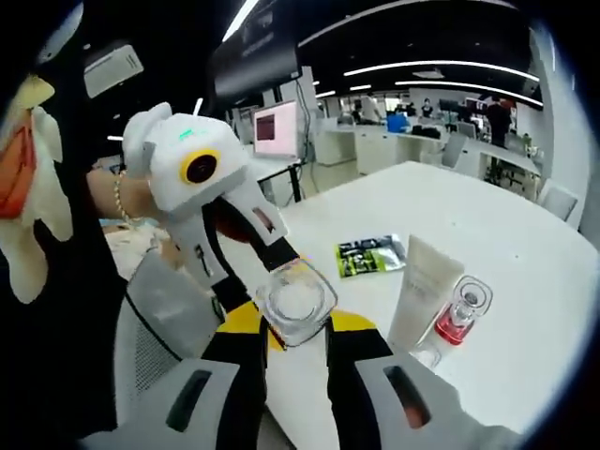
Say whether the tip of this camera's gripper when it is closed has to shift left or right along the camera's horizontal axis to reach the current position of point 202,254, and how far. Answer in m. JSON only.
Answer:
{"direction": "left", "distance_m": 0.082}

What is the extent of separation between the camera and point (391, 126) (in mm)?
2298

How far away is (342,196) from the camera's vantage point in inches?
28.41

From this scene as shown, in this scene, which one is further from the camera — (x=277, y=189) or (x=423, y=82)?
(x=423, y=82)

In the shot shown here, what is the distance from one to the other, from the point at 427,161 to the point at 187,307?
2.629 m

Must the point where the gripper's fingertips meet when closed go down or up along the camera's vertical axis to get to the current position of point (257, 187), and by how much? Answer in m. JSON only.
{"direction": "up", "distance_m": 0.090}

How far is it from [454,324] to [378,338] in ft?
0.398

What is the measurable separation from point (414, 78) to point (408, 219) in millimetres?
5411

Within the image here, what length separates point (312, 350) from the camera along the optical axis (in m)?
0.260

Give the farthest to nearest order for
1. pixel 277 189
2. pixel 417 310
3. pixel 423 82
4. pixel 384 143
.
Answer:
1. pixel 423 82
2. pixel 384 143
3. pixel 277 189
4. pixel 417 310

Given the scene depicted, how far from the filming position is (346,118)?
12.481 feet

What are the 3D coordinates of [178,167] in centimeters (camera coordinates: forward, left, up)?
(10.2, 7.2, 3.6)

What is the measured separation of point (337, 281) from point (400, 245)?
185mm

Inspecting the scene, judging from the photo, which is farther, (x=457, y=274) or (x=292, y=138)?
(x=292, y=138)

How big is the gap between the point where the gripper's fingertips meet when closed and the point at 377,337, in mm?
60

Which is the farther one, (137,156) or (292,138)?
(292,138)

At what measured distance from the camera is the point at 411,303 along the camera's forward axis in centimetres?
16.6

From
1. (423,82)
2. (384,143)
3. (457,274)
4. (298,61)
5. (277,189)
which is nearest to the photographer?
(457,274)

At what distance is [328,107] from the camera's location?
485.9cm

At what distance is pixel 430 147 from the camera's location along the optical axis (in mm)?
2075

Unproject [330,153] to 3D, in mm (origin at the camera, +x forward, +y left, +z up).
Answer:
(3736, -675, 1467)

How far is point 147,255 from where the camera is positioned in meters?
0.269

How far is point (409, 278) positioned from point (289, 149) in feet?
2.268

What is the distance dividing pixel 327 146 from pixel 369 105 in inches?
67.47

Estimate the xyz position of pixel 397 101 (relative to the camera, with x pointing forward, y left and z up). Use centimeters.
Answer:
(407.4, -273.7, 338.3)

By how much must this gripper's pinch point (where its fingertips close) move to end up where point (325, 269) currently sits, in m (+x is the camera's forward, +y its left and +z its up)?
(0.284, -0.050, -0.035)

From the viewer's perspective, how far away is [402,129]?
2203mm
